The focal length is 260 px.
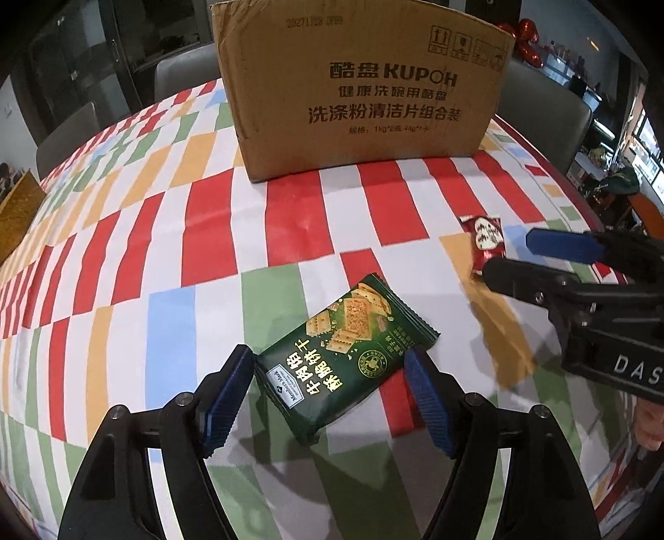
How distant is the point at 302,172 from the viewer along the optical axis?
197 mm

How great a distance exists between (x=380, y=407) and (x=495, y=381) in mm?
70

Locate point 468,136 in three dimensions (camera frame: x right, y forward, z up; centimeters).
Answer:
(13.4, 18.9, 14.0)

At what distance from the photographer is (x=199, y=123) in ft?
0.897

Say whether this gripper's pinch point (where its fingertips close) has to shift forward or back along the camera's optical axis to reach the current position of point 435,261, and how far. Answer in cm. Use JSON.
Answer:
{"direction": "forward", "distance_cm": 2.4}

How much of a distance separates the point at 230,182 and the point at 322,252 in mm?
111

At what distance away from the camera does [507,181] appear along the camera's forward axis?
202mm

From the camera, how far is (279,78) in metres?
0.119

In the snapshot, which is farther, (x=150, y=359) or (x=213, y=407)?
(x=150, y=359)

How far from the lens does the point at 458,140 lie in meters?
0.192

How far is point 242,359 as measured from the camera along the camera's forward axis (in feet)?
0.334

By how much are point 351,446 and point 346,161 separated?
201 mm

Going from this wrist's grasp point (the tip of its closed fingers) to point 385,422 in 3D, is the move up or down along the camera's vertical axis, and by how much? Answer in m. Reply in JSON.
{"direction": "down", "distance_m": 0.034}

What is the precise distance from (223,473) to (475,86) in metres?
0.315

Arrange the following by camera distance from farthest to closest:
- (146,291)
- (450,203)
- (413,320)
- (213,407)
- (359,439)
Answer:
(450,203), (146,291), (413,320), (359,439), (213,407)

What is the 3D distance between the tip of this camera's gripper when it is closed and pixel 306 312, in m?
0.023

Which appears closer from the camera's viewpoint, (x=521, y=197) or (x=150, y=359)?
(x=150, y=359)

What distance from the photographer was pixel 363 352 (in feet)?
0.383

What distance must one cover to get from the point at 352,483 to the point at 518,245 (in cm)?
20.0

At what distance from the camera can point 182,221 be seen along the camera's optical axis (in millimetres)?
176

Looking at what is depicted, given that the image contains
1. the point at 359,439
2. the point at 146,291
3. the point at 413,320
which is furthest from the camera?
the point at 146,291

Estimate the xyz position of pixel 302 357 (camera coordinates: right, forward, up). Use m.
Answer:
(-0.012, 0.117, -0.035)

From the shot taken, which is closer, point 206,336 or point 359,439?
point 359,439

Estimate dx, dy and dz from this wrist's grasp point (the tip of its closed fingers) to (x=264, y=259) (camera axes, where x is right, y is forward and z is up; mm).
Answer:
(-40, 26, 49)

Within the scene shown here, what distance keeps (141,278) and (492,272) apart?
222 mm

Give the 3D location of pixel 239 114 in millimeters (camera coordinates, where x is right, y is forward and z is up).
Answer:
(-59, 135, 111)

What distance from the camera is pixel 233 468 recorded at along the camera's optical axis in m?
0.097
